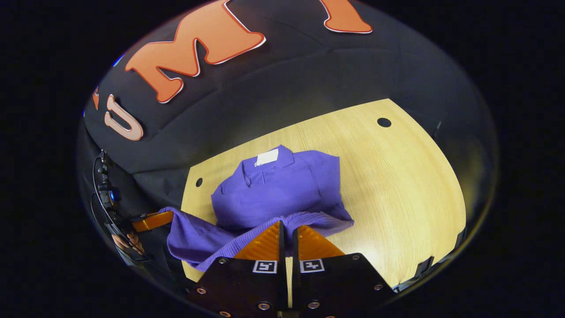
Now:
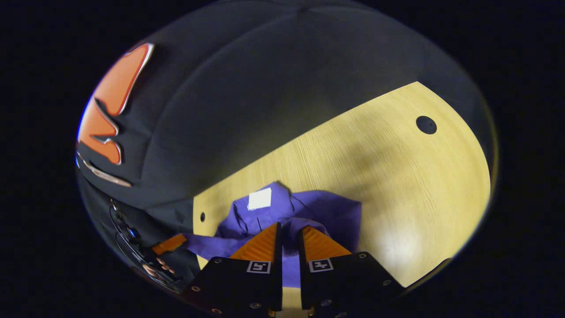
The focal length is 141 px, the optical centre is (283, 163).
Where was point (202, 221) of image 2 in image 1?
[197, 186]
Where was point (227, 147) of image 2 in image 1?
[256, 116]
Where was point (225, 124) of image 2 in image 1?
[267, 99]
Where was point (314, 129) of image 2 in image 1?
[311, 120]
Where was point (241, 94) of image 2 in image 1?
[285, 85]
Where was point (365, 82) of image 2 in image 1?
[349, 94]
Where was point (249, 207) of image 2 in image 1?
[256, 164]
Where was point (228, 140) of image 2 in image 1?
[260, 111]
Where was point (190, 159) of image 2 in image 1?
[225, 119]
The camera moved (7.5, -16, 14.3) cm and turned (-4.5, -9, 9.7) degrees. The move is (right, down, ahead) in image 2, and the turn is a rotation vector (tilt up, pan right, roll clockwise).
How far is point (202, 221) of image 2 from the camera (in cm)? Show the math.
In image 1: (197, 186)
Lens distortion: too large to triangulate
Estimated depth ~ 47.7 cm
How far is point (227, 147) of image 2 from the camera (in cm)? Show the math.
In image 1: (256, 116)
Lens distortion: too large to triangulate
Estimated depth ~ 30.1 cm
